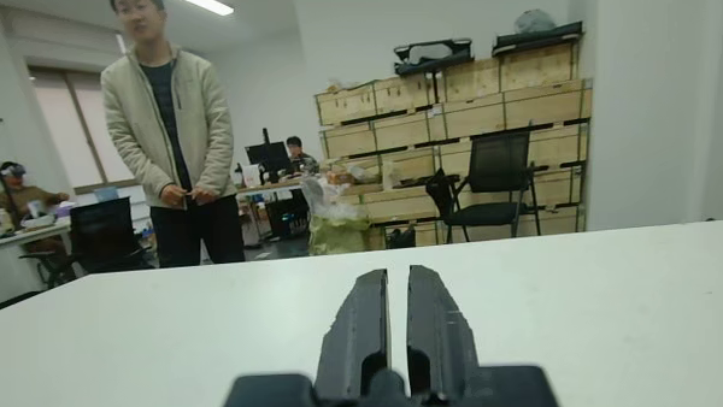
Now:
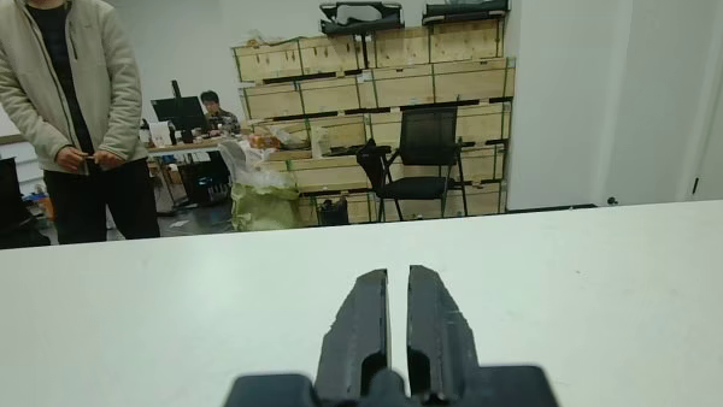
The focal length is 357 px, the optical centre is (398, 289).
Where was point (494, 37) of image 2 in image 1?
[568, 61]
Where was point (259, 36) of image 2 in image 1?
[338, 83]
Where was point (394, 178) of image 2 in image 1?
[463, 206]
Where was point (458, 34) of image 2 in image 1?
[529, 61]
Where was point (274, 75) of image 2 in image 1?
[350, 117]
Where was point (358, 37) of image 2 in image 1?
[429, 75]
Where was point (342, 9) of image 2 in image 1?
[415, 50]
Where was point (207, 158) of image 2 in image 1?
[290, 196]
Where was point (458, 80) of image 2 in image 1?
[530, 105]
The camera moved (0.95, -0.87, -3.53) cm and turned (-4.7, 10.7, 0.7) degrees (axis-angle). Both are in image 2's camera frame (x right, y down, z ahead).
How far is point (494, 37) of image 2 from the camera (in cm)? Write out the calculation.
Match in image 1: (568, 61)
Lens distortion: small
Corrected for the turn = (568, 61) rotated by (4.7, -10.7, -0.7) degrees = (496, 33)
Shift in y = 33 - 37 = -4 px, too small to triangulate
Depth ≈ 270.3 cm
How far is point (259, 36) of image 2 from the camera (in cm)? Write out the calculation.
Match in image 1: (338, 83)
Lens distortion: small
Corrected for the turn = (338, 83) rotated by (4.7, -10.7, -0.7) degrees = (258, 31)
Shift in y = 31 - 36 = -5 px, too small to triangulate
Depth ≈ 298.8 cm
